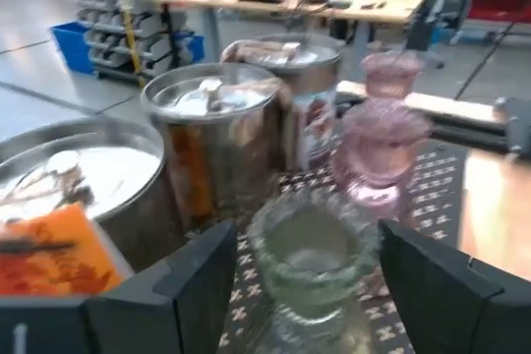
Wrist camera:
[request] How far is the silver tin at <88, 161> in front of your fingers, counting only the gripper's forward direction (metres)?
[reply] 0.024
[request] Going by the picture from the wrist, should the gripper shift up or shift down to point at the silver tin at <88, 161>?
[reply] up
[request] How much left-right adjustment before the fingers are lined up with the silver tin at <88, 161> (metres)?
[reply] 0.087 to the left
